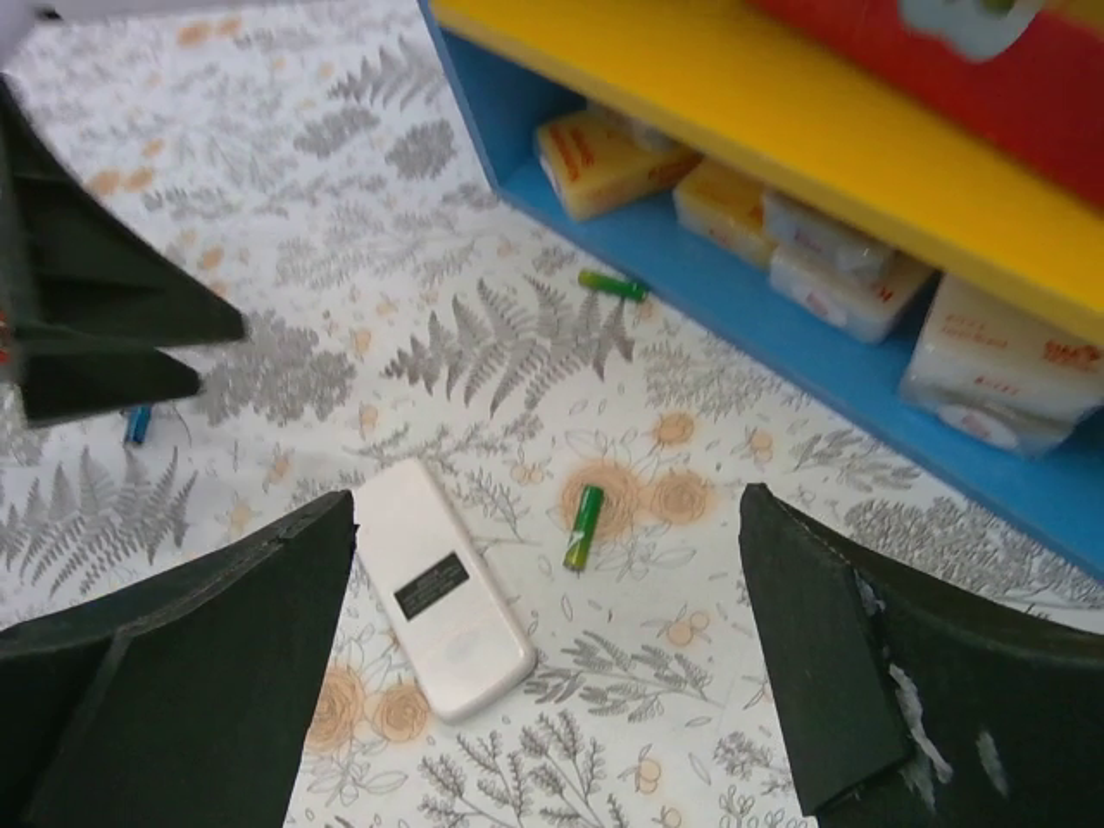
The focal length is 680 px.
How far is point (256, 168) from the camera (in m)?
0.543
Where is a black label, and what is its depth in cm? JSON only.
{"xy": [445, 573], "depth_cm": 33.4}
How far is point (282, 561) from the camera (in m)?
0.110
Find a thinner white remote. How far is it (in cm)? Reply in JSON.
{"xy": [466, 646], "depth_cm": 31.6}
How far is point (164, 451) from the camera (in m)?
0.431
